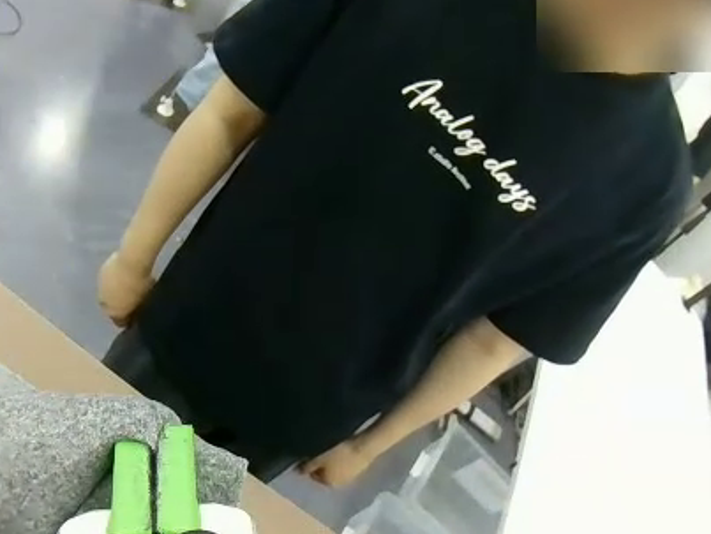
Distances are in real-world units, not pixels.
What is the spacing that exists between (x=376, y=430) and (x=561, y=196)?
0.36m

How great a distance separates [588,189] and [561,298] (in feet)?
0.36

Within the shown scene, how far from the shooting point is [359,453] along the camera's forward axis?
732 millimetres

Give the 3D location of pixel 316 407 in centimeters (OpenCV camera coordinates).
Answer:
(-3.9, 14.4, 64.4)

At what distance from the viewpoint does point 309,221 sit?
0.55m

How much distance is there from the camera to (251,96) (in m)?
0.56

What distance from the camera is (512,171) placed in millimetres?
470

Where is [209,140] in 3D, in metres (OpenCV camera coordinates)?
(-0.141, -0.125, 0.605)

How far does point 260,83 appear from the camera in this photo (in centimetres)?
55.3

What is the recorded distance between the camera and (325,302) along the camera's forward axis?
0.58 meters

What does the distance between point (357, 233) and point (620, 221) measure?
0.22 meters

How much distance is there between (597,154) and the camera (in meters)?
0.45

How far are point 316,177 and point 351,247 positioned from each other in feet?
0.22

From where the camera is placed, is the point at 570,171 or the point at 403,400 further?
the point at 403,400

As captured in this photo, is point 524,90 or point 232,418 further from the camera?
point 232,418

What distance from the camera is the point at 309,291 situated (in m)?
0.58

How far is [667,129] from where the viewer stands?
44.9 cm

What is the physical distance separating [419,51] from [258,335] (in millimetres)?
315

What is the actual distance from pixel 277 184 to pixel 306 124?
6.2 cm

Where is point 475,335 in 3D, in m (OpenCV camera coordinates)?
(0.114, 0.064, 0.594)
